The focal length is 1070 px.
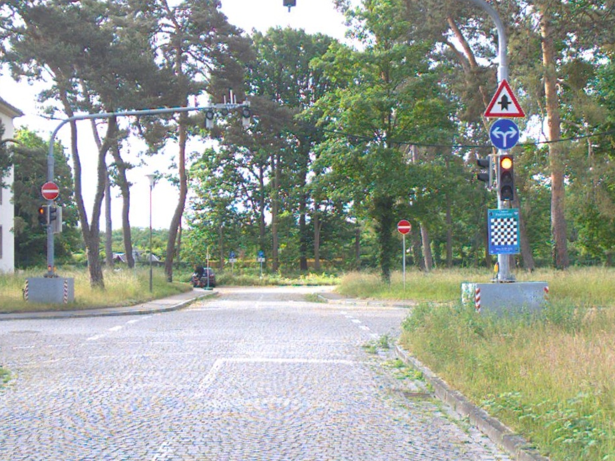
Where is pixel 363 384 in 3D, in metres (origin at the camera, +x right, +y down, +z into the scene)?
(0.74, 1.95, 14.12)

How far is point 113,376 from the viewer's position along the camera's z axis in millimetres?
15179

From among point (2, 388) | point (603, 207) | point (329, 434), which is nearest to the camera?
point (329, 434)

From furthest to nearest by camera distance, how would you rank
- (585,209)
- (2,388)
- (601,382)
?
(585,209), (2,388), (601,382)

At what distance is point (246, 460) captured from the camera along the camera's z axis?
27.9ft

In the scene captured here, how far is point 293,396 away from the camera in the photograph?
1261 centimetres

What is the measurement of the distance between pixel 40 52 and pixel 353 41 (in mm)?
18065

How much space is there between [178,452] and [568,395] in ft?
11.5

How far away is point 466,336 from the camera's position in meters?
16.4

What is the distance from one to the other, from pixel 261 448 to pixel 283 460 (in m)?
0.62

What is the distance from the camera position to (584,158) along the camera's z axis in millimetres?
48894

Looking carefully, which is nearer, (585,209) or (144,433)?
(144,433)

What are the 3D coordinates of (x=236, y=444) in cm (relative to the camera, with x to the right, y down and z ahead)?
(-61, 175, 918)

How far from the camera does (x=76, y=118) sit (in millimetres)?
38688

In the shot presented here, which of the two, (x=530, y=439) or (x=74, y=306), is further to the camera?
(x=74, y=306)

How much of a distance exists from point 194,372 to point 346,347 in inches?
221

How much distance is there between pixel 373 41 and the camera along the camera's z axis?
172ft

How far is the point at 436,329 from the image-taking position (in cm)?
1797

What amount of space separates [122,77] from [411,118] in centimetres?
1649

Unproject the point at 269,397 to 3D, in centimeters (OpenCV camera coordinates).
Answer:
(-45, 186, 1249)

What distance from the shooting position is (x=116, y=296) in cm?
4256

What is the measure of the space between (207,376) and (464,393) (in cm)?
381

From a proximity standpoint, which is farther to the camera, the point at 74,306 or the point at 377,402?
the point at 74,306
